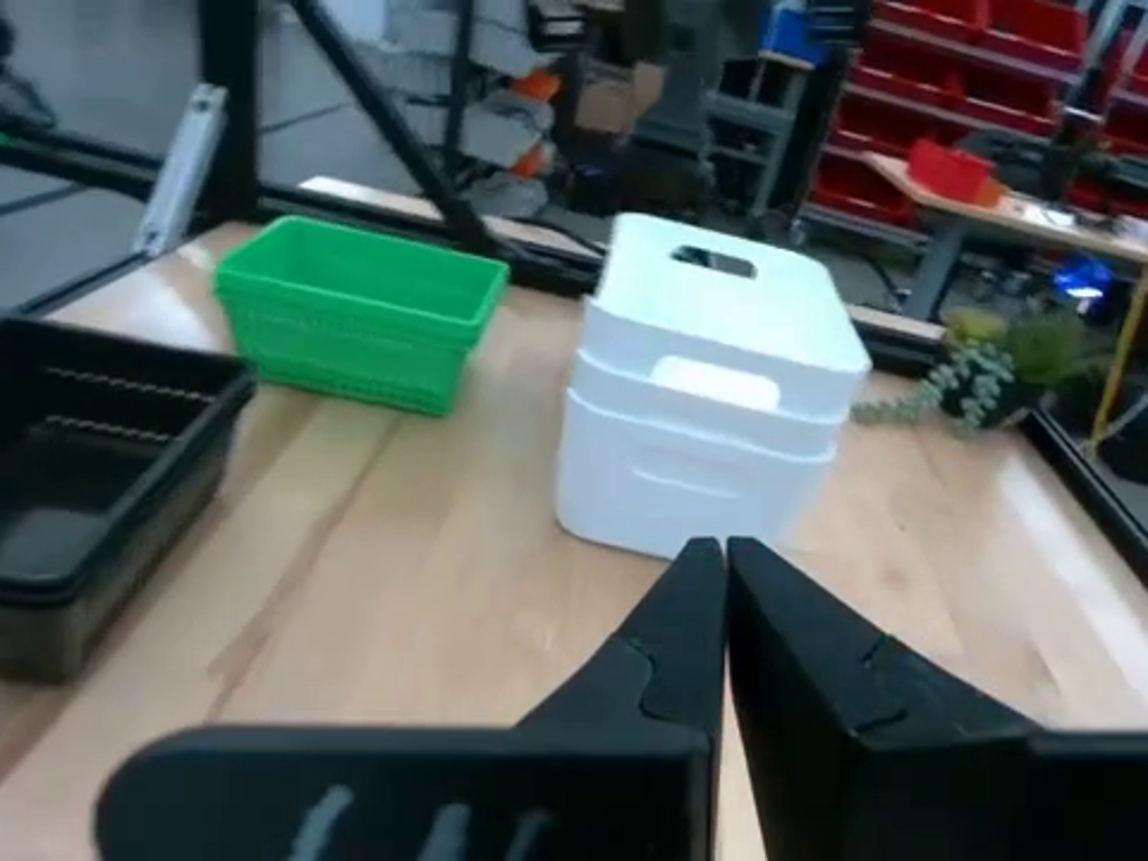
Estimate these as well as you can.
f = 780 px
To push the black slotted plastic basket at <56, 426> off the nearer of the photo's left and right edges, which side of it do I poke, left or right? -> Right.
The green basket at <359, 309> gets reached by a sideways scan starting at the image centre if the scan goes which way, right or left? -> Left.
